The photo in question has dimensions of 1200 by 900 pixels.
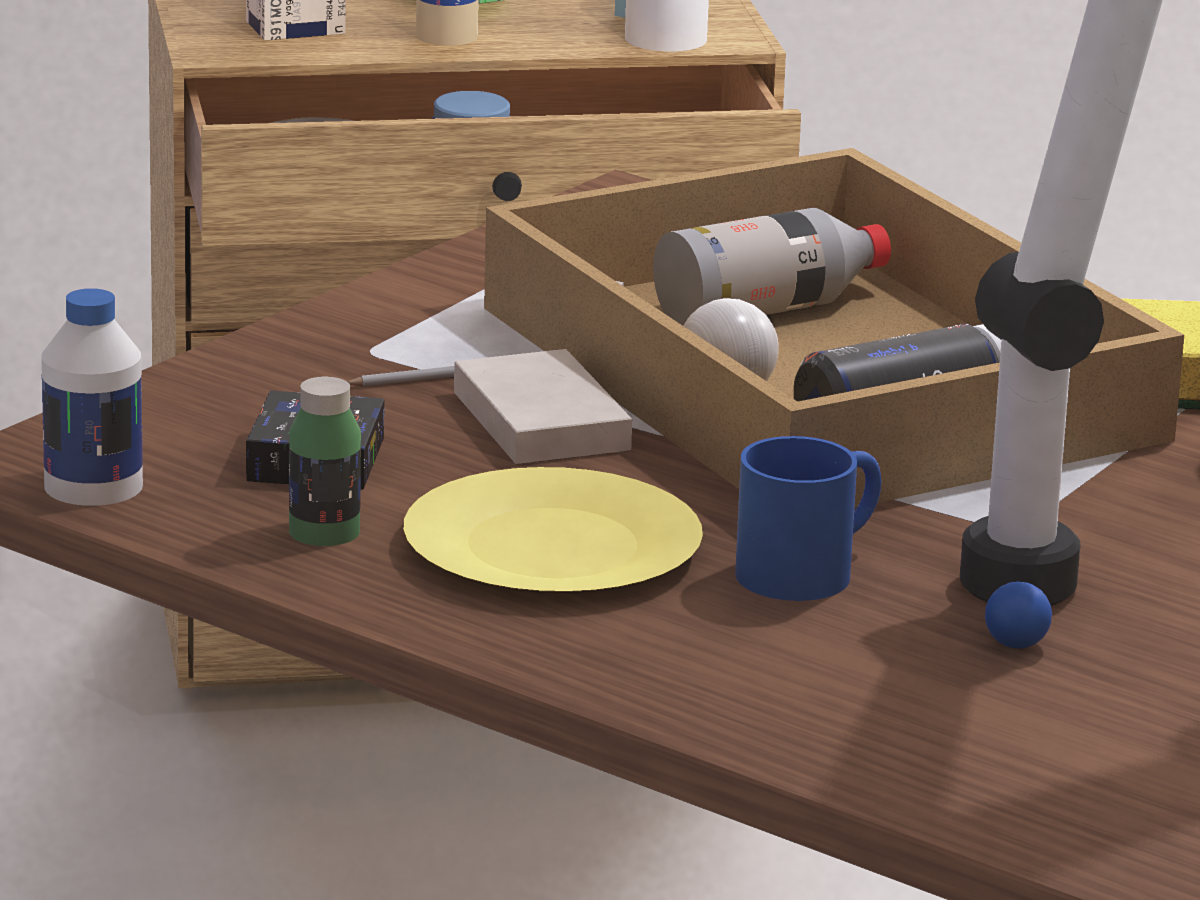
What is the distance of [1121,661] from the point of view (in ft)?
8.212

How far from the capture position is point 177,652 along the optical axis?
4298 mm

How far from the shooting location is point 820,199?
308.4 cm

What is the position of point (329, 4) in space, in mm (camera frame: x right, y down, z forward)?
(-261, -431, 4141)

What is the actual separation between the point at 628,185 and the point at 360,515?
448 millimetres

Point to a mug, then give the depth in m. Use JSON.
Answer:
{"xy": [800, 516], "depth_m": 2.543}

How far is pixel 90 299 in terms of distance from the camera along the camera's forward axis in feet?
8.644

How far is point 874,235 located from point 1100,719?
2.143 feet

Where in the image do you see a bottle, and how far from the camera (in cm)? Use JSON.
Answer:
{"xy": [92, 405], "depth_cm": 263.4}

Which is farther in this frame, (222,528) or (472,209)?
(472,209)

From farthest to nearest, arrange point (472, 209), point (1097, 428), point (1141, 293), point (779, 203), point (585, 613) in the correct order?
point (1141, 293)
point (472, 209)
point (779, 203)
point (1097, 428)
point (585, 613)

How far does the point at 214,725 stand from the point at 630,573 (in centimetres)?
172.4

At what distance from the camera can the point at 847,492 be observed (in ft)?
8.379

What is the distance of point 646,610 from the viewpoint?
254.7 cm

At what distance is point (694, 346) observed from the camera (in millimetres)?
2733

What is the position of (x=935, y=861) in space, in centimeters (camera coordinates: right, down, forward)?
(17.9, 22.0, 229.0)

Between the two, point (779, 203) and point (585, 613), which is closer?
point (585, 613)

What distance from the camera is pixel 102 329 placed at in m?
2.634

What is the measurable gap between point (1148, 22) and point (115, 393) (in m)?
0.672
